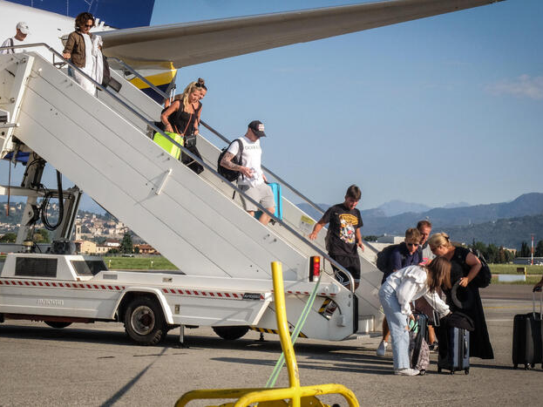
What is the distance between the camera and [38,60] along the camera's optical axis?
10.8 m

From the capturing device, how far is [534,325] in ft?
28.8

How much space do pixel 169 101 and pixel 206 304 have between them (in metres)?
5.21

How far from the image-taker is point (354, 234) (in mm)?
10210

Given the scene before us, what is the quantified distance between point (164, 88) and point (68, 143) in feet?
20.4

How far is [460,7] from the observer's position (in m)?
12.7

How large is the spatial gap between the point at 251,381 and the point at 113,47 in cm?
1022

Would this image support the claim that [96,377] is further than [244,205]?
No

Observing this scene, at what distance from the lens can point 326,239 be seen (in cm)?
1038

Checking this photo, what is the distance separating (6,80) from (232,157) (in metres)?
3.42

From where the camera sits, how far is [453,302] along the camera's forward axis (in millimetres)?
8616

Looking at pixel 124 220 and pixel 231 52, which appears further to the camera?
pixel 231 52

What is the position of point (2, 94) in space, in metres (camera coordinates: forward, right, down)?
(10.97, -3.82, -1.54)

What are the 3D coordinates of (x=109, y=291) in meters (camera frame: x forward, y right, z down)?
(9.99, -2.10, 1.14)

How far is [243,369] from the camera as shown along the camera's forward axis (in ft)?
26.1

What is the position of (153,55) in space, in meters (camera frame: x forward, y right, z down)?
(16.08, -2.45, -3.09)

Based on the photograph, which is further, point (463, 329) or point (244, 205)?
point (244, 205)

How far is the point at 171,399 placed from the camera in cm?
620

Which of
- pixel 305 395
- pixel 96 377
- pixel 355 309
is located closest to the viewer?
pixel 305 395

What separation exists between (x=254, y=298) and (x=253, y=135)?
260 cm

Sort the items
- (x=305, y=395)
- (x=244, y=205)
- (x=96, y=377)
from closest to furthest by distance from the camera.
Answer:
(x=305, y=395), (x=96, y=377), (x=244, y=205)

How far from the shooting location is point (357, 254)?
1028 centimetres

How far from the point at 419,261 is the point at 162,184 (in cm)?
346
